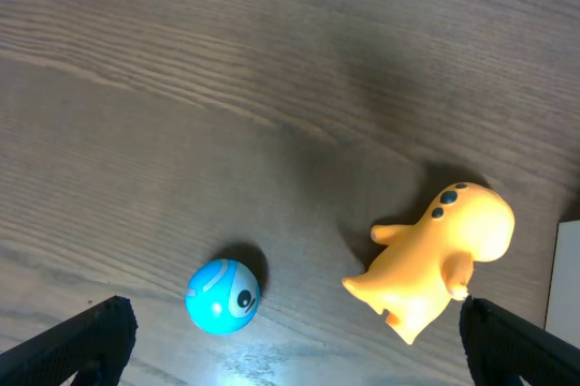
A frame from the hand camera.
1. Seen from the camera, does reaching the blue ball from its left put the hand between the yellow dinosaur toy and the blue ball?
no
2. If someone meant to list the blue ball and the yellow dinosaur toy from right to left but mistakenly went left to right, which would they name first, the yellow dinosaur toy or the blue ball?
the blue ball
